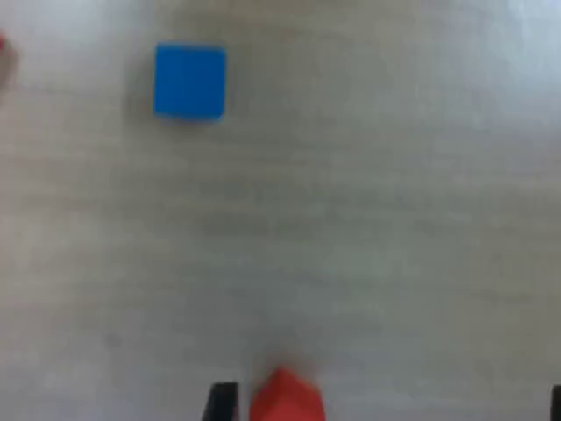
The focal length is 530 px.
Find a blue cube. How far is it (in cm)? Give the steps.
Location: (189, 70)
Edges: (189, 118), (191, 45)
Apparent size = √((191 − 189)² + (118 − 45)²) = 73 px
Real size ≈ 2.7 cm
Distance = focal length × real size ÷ apparent size = 530 × 2.7 ÷ 73 = 19.6 cm
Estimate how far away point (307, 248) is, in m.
0.248
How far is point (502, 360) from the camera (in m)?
0.267
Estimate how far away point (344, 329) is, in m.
0.258
